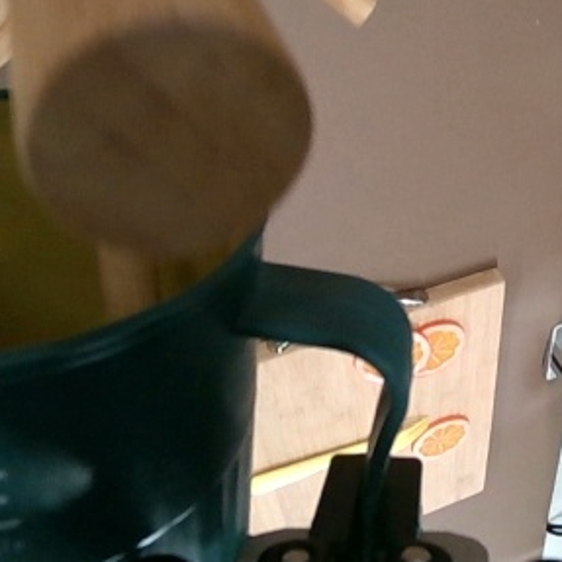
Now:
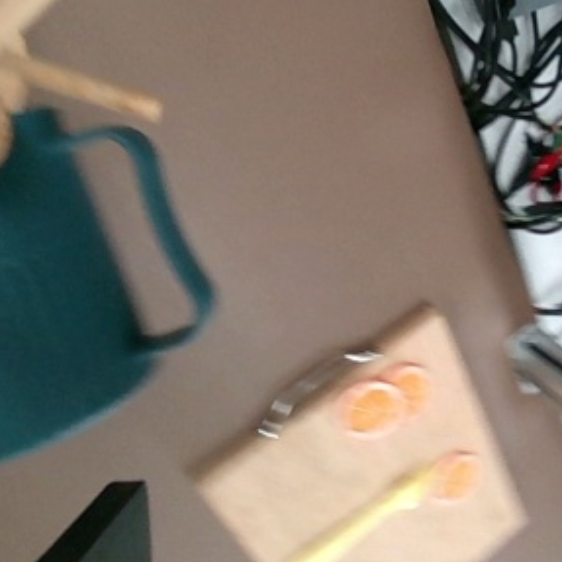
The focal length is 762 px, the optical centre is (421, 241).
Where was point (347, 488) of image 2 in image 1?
[335, 421]
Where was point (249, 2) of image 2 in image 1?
out of view
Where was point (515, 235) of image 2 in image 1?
out of view
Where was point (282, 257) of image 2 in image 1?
[369, 171]
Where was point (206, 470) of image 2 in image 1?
hidden
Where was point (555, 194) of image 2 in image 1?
out of view
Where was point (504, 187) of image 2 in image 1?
out of view
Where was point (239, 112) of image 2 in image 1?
out of view
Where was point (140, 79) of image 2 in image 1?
out of view
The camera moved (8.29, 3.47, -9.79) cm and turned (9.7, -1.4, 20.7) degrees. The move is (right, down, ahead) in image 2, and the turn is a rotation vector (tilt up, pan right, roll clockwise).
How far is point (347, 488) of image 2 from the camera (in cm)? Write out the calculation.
Same point in image 1: (335, 421)
Lens distortion: small
With the camera's turn undone = (335, 421) rotated by (-9.7, 1.4, -20.7) degrees = (446, 578)
Disparity in x = 446 - 347 = 99 px
Pixels from centre = 446 - 421 = 25 px
Depth = (focal length * move right - pixels from centre * move ahead) / disparity = (762 * 8.29 - 25 * (-9.79)) / 99 = (6316.98 - (-244.75)) / 99 = 6561.73 / 99 = 66.3 cm
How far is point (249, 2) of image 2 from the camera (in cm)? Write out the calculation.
Same point in image 1: out of view, so can't triangulate
Depth by eye: about 48.3 cm
